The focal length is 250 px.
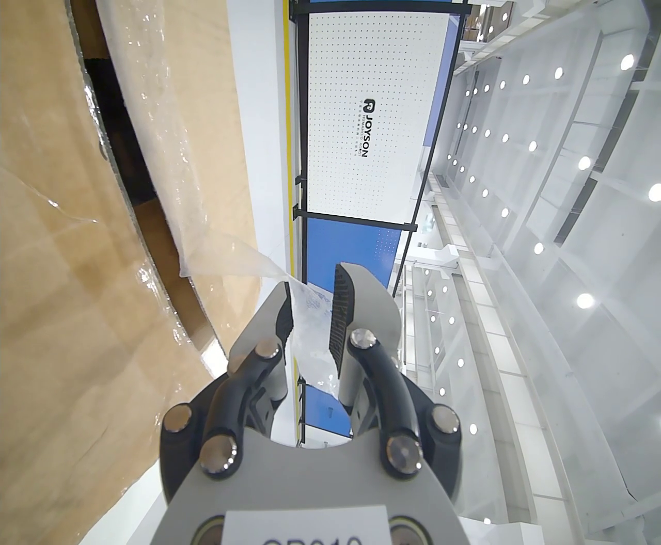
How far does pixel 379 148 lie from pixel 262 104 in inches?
37.55

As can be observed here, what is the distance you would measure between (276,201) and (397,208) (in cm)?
106.2

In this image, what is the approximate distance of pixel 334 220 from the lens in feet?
7.99

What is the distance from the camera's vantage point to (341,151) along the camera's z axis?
2.10 m

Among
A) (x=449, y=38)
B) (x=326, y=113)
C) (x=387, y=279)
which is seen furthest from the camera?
(x=387, y=279)

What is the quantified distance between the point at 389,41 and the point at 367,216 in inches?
51.04

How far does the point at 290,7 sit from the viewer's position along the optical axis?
161.7 cm

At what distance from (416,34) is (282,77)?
3.110 ft

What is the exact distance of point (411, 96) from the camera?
1751 mm

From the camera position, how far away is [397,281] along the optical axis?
2.58m

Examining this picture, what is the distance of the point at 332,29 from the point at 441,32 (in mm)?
729

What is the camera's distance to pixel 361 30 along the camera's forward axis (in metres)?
1.60

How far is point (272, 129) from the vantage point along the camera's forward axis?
69.04 inches

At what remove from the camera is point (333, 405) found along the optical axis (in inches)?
153.32

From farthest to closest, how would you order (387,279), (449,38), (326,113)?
(387,279), (326,113), (449,38)

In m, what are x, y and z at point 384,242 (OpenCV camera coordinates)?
(0.596, -0.300, 2.425)

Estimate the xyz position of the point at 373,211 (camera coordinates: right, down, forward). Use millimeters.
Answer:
(464, -576, 2304)

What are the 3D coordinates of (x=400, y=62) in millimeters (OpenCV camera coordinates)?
(542, -1481, 1654)

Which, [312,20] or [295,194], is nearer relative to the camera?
[312,20]

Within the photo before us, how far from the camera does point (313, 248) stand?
266.8cm

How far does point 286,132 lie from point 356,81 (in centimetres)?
64.5

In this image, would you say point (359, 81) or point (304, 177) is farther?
point (304, 177)

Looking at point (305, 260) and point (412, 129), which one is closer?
point (412, 129)
